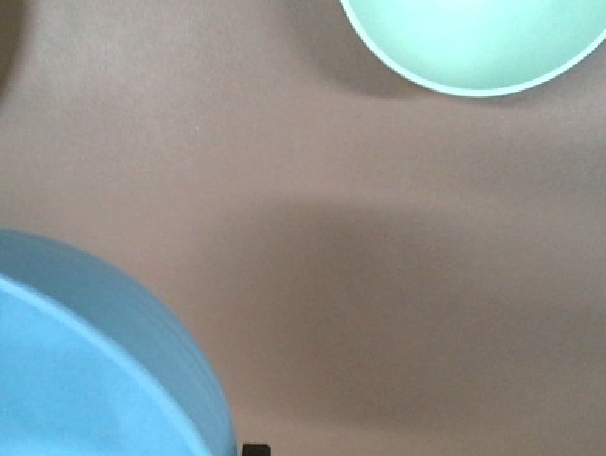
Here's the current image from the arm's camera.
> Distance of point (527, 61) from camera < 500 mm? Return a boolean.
True
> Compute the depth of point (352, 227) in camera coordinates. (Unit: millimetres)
348 mm.
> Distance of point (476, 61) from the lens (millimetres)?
306 mm.
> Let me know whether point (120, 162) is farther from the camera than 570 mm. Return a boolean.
False
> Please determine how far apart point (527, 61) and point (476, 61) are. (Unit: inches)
1.0 in.
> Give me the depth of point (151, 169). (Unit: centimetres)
34.6 cm.
